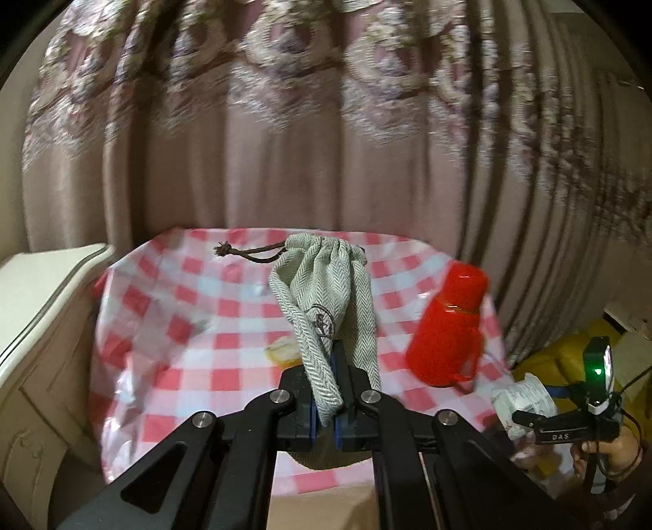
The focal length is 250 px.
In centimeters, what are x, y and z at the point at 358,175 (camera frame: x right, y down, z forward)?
(10.7, -30.4, 67.1)

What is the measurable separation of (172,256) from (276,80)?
0.515 metres

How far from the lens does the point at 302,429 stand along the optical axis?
0.069 meters

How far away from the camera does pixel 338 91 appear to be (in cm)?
52.4

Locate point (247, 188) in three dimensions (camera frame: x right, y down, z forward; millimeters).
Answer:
(-190, -242, 603)

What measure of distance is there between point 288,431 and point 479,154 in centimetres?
79.4

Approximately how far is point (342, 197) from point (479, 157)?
0.442 meters

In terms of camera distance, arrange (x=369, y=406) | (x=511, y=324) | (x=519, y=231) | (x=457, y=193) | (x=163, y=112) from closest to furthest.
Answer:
(x=369, y=406)
(x=163, y=112)
(x=457, y=193)
(x=519, y=231)
(x=511, y=324)

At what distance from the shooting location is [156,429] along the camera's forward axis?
0.885ft

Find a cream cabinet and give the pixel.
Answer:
(41, 293)

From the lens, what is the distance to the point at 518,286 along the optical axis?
0.825 m

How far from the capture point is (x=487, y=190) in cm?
59.8

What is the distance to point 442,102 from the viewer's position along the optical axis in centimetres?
50.5

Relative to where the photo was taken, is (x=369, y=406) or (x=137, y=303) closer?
(x=369, y=406)

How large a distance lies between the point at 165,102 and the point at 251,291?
55.8 cm

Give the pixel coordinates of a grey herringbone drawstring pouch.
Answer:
[326, 293]

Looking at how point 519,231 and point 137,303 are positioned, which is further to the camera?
point 519,231

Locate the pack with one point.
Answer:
[522, 399]

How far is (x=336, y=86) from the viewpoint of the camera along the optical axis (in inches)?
20.15

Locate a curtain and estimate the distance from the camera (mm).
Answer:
(326, 122), 563 mm

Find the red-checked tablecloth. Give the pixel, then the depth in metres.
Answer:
[163, 326], 0.406 metres

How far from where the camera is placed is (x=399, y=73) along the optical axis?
47.0 cm
